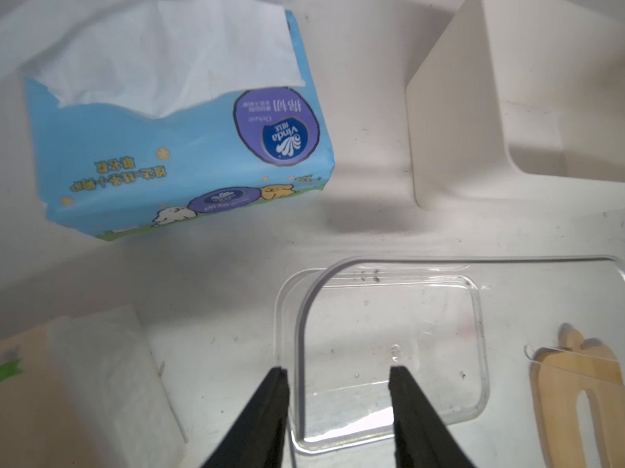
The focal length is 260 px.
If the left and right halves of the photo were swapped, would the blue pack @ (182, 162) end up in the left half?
No
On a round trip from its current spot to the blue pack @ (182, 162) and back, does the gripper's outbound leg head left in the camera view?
Yes
